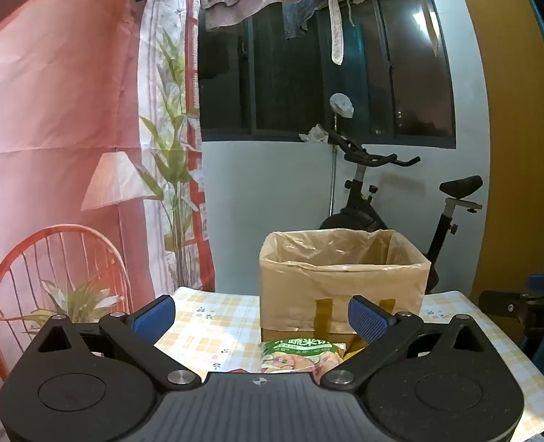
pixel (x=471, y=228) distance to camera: 1.206 m
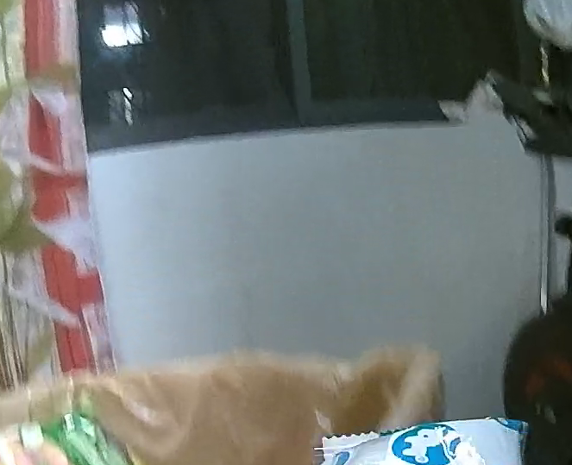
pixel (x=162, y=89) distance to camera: 1.463 m
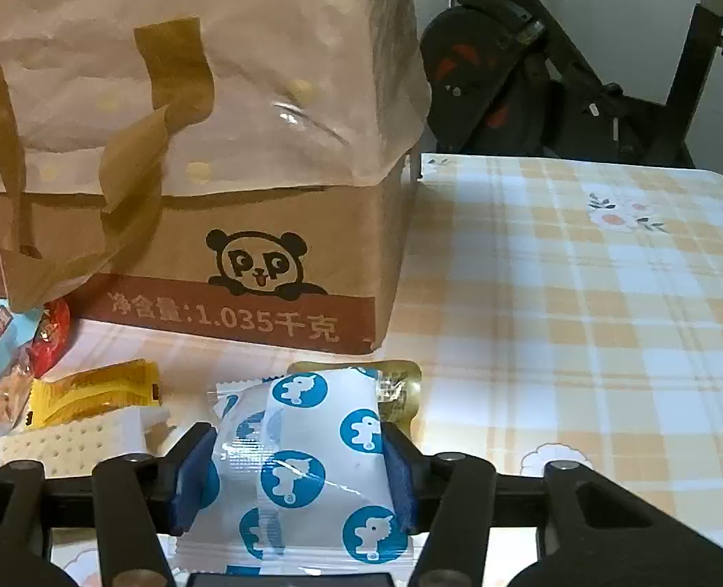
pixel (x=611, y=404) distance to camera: 0.207 m
